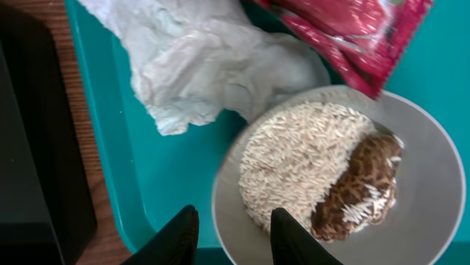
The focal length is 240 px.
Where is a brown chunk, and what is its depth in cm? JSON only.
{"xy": [359, 187], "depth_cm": 12.8}
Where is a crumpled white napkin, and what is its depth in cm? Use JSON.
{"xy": [205, 66], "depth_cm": 13.0}
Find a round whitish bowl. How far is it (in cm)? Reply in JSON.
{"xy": [440, 154], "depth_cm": 11.7}
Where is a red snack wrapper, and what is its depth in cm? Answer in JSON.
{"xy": [345, 29], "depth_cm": 9.7}
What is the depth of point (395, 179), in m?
0.139
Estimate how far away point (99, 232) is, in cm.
19.0
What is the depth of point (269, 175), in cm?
14.6
